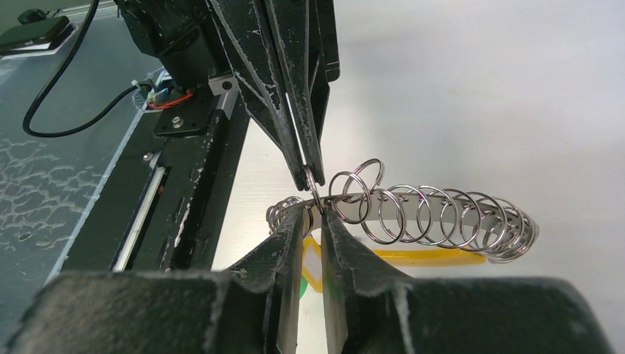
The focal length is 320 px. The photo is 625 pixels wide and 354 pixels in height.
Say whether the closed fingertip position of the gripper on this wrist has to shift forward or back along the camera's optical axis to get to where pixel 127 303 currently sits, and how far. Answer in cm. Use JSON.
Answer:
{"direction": "back", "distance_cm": 11.8}

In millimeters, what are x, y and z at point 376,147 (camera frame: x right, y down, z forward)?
(61, -29, 317)

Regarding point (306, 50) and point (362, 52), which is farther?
point (362, 52)

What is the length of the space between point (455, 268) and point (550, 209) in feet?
0.303

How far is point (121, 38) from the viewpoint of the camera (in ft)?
1.865

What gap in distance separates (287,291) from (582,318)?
1.98 inches

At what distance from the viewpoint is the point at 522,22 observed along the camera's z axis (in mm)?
379

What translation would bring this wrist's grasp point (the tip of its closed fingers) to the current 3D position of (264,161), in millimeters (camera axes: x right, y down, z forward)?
(-52, -34, 189)

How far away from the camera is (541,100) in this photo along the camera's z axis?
30.9 centimetres

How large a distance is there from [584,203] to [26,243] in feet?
1.736

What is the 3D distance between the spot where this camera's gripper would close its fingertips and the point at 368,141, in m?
0.191

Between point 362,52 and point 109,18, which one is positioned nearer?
point 362,52

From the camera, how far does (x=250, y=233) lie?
0.954 feet

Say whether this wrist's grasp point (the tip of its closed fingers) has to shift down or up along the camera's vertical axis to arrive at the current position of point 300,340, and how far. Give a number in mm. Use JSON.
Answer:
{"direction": "down", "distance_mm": 102}

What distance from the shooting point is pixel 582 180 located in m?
0.256

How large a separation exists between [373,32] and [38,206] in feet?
1.523

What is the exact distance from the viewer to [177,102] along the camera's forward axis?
40.5 cm

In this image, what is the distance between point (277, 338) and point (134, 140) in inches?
16.07

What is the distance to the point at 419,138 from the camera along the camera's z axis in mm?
313

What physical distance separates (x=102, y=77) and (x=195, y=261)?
1.277ft

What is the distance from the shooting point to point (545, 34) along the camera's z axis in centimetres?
36.0

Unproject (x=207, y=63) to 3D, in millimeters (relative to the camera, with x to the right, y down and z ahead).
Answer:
(-134, -141, 391)

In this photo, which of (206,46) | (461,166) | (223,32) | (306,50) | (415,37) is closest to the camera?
(306,50)

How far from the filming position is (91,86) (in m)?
0.494

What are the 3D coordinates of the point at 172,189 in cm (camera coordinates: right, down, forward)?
(-15.3, 1.3, 33.8)

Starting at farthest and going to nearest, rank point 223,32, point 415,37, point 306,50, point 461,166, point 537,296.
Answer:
point 415,37 → point 461,166 → point 223,32 → point 306,50 → point 537,296
